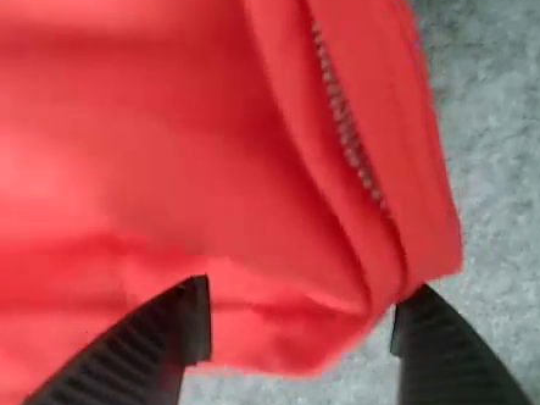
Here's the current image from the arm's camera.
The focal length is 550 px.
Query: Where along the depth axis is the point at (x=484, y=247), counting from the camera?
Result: ~182 millimeters
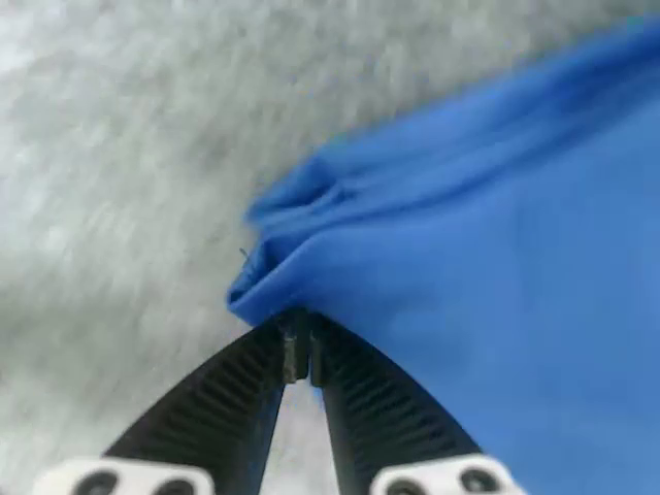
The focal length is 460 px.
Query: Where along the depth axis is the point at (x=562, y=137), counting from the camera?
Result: ~110 millimeters
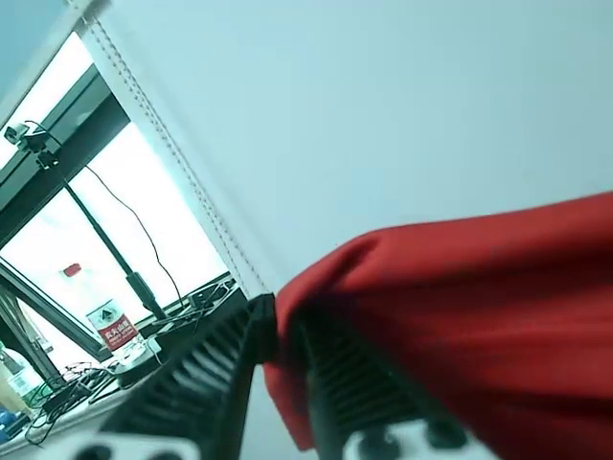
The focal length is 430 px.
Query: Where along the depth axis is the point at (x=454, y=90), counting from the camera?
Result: ~433 millimeters
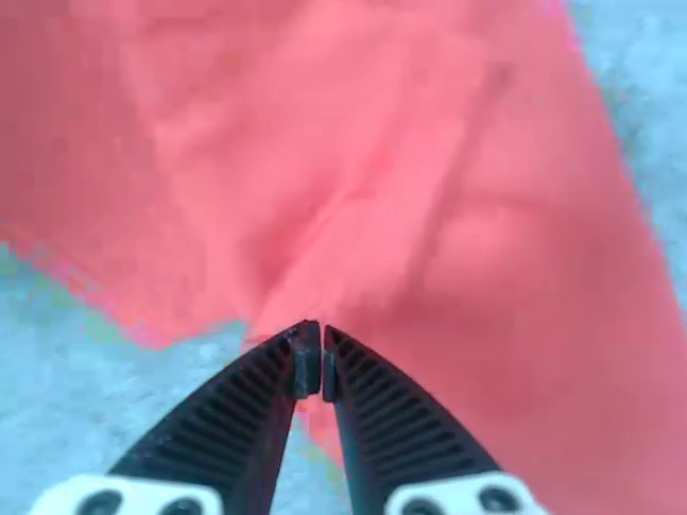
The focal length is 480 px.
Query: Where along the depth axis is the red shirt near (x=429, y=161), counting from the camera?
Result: ~160 millimeters
